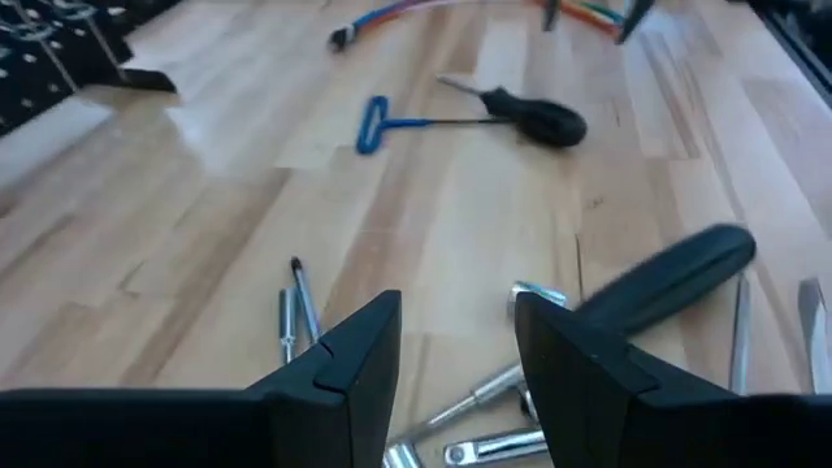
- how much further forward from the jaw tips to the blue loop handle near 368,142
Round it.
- 9 in.
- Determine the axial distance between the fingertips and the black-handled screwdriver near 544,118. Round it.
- Estimated 8 in.
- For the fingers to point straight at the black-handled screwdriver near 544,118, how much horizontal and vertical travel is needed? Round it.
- 3 in to the right and 1 in up in the end effector's frame.
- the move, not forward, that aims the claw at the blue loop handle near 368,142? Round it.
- 2 in to the left and 1 in up, roughly.
